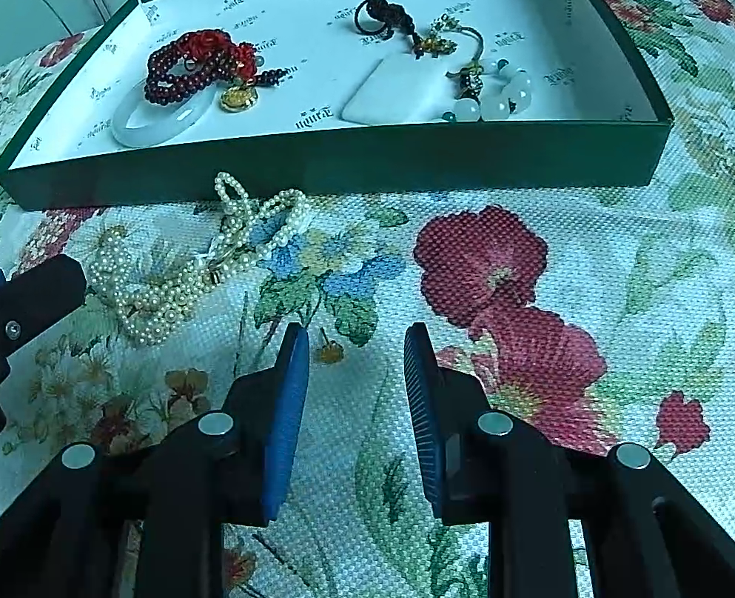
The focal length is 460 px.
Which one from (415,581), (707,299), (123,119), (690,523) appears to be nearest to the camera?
(690,523)

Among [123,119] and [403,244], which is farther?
[123,119]

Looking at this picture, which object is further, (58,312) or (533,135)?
(533,135)

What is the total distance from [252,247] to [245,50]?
13.4 centimetres

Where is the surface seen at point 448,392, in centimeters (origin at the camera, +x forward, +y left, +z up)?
(9.5, -1.7, -2.0)

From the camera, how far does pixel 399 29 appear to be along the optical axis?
23.2 cm

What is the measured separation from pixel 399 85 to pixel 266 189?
0.083 metres

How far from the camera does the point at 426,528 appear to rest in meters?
0.118

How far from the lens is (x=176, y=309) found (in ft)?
0.526

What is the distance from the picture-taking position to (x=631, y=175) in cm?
15.2

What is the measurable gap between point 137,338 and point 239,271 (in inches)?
1.87

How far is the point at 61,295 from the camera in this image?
0.120 m

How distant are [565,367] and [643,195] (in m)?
0.082

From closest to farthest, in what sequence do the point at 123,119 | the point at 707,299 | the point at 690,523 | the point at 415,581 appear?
the point at 690,523, the point at 415,581, the point at 707,299, the point at 123,119

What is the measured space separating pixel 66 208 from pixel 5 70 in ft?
1.234

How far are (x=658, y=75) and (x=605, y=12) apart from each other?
0.163 feet

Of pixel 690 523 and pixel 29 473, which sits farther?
pixel 29 473

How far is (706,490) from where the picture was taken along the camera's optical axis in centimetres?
10.3

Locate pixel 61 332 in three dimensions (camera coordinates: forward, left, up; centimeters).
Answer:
(17.0, 13.5, -2.0)

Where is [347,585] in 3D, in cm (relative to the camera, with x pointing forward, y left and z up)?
(11.3, 0.5, -8.4)

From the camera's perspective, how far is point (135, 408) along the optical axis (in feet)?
0.486

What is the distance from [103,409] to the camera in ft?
0.493

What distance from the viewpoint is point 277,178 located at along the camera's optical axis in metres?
0.171
